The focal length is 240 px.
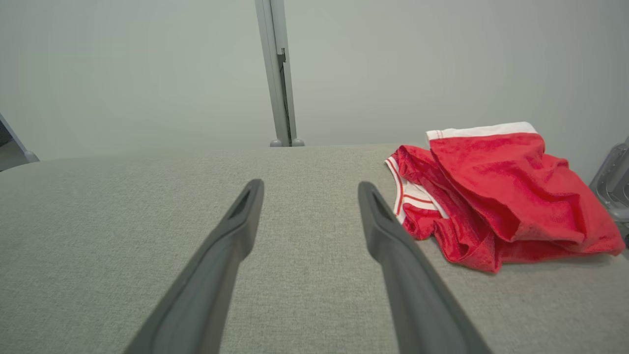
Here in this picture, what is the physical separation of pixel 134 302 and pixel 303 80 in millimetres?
601

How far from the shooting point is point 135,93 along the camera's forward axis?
2.337 ft

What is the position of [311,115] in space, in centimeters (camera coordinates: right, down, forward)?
(-0.4, -17.3, 71.7)

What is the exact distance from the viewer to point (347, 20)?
1.895 feet

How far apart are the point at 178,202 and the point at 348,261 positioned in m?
0.238

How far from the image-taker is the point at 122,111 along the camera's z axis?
0.748 meters

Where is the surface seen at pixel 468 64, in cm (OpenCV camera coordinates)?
(40.1, -28.1, 60.7)

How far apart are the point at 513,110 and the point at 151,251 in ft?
2.891

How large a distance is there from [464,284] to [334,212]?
0.145m

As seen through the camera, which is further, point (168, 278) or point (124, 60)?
point (124, 60)

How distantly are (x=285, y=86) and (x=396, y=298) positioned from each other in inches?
27.44

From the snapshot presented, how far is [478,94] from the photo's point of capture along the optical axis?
64.3 cm

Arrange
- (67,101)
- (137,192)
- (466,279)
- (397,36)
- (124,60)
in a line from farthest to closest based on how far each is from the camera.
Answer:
1. (67,101)
2. (124,60)
3. (397,36)
4. (137,192)
5. (466,279)

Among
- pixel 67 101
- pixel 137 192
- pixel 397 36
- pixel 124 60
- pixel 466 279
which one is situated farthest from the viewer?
pixel 67 101

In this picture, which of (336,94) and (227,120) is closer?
(336,94)

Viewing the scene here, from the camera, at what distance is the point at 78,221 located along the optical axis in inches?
11.89

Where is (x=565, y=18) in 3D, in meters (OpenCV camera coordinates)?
(0.602, -0.368, 0.530)

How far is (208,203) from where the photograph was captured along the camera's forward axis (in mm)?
315

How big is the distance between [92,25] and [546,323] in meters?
1.030

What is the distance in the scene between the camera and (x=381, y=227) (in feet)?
0.269

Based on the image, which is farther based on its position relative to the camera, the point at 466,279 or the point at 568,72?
the point at 568,72

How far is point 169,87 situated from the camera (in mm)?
696

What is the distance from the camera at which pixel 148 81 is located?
2.263 feet
